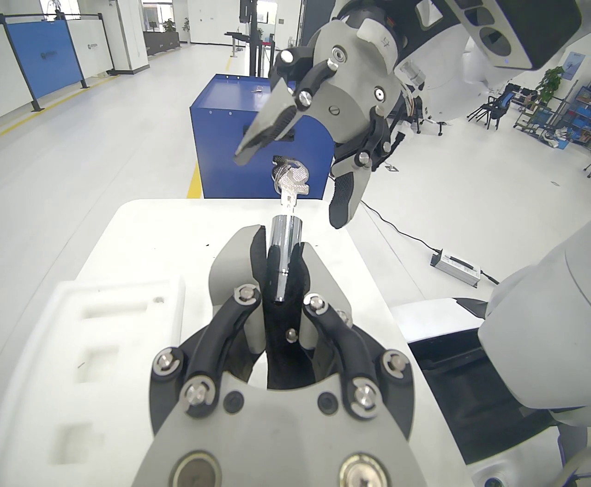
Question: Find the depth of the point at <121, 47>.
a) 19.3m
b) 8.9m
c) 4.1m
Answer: c

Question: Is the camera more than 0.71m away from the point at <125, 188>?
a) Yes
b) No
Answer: a

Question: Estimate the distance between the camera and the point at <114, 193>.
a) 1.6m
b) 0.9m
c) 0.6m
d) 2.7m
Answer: a

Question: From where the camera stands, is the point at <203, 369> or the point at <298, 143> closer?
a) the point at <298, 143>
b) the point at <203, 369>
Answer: b

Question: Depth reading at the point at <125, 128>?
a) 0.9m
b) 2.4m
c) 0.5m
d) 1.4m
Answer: b

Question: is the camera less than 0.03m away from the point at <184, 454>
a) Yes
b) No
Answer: b

